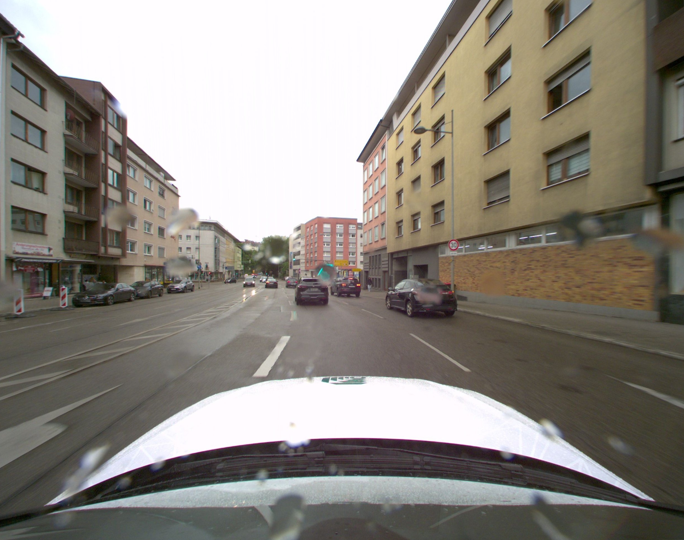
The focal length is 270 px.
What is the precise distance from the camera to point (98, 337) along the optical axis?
7161 millimetres

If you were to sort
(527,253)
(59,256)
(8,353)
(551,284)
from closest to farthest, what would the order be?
(8,353) → (551,284) → (527,253) → (59,256)

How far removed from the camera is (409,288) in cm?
1043

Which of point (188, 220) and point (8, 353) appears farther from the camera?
point (188, 220)

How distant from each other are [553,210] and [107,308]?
2221cm

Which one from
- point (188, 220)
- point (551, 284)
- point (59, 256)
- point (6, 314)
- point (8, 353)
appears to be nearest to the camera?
point (8, 353)

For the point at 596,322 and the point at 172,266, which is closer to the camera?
the point at 596,322

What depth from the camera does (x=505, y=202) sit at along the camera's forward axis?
12.5m

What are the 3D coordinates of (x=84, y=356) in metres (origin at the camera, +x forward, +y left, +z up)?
(5.36, 5.18, -1.72)

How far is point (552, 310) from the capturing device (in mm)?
10551

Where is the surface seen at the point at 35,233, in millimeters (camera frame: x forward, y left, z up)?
(18254, 20851, 2432)

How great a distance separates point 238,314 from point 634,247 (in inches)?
543

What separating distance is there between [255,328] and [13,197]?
68.2 ft

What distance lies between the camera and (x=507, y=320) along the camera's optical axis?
898cm

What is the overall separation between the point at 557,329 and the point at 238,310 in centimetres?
1207

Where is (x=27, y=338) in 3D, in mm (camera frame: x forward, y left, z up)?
(7388, 8718, -1878)

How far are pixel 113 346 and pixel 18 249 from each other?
19069 mm

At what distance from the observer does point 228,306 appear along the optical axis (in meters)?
14.6

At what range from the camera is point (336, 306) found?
14.7 metres

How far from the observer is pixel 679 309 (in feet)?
23.5

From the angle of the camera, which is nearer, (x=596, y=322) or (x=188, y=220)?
(x=596, y=322)

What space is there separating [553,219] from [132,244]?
3861 centimetres

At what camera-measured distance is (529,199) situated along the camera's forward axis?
1125 cm
